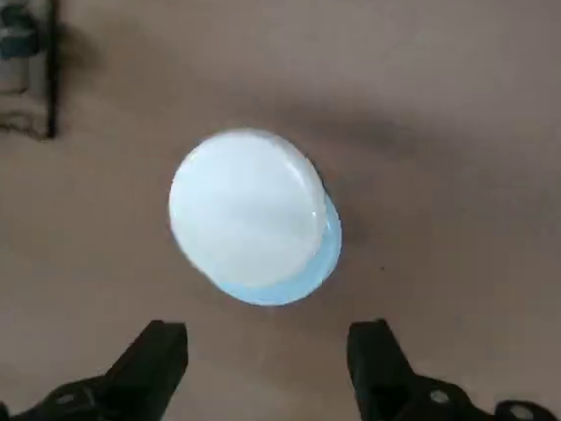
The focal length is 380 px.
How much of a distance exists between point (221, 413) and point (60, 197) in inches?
15.09

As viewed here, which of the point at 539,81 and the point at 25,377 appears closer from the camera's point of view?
the point at 539,81

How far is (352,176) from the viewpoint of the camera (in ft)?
1.339

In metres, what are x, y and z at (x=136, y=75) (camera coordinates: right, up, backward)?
(-0.159, 0.149, -0.418)

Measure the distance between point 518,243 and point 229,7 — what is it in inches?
15.36

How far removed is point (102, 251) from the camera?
507 millimetres

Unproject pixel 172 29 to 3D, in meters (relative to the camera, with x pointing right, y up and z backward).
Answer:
(-0.113, 0.189, -0.394)

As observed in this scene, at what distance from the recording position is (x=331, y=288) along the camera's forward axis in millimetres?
458

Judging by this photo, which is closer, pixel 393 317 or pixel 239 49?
pixel 239 49

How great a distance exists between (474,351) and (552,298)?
108mm

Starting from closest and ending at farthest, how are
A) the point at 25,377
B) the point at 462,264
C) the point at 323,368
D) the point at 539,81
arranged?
the point at 539,81 → the point at 462,264 → the point at 323,368 → the point at 25,377

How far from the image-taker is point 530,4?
32.6 centimetres

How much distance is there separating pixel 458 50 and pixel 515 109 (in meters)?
0.081

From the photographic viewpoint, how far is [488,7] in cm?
33.3

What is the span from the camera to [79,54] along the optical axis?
0.423 metres

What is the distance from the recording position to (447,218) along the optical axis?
403 mm

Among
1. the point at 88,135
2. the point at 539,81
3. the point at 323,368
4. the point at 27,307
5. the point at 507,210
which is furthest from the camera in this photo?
the point at 27,307

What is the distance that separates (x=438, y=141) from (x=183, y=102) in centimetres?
27.5

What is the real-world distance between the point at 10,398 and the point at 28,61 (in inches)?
21.70

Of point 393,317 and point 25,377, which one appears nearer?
point 393,317

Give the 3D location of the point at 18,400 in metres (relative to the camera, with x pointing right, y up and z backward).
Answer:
(-0.437, -0.317, -0.642)

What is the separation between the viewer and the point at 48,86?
0.434m

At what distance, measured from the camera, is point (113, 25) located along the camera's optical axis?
0.405 meters
